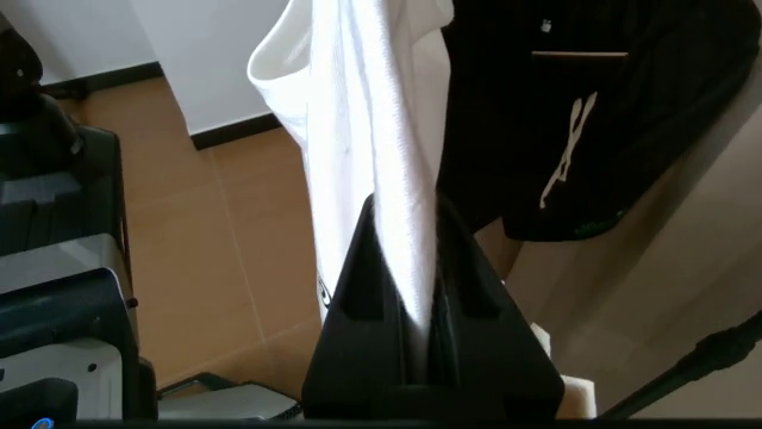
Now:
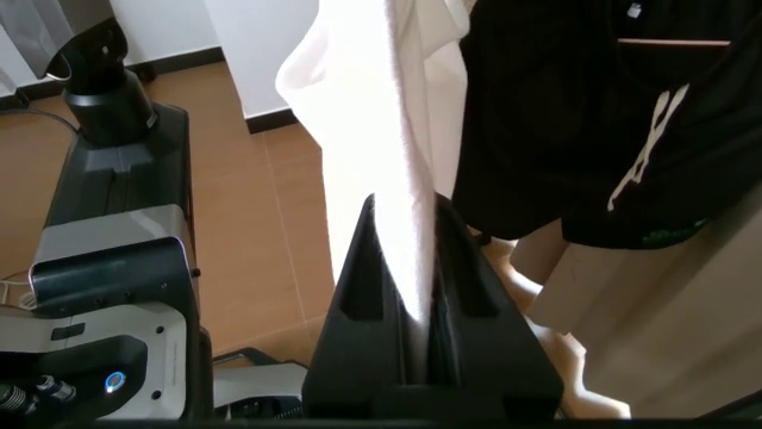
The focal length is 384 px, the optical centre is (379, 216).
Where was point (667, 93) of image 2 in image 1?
[580, 100]
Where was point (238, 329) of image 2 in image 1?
[193, 354]
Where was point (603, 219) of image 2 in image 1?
[538, 215]
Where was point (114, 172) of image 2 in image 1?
[36, 203]
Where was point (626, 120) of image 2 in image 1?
[548, 126]
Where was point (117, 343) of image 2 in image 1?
[43, 388]
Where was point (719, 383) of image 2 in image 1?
[651, 360]
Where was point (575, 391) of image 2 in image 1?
hidden
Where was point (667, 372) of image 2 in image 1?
[608, 355]
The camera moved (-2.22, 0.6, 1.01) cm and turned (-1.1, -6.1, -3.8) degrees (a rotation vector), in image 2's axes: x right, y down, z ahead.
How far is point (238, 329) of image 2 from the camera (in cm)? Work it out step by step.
In image 1: (193, 354)
Lens distortion: small
With the camera's turn undone = (193, 354) rotated by (1.1, 6.1, 3.8) degrees = (234, 329)
Disparity in x = 234 - 238 = -4 px, too small to triangulate
Depth ≈ 122.7 cm
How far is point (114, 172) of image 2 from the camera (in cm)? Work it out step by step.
In image 1: (36, 203)
Lens distortion: too large to triangulate
Depth ≈ 45.2 cm
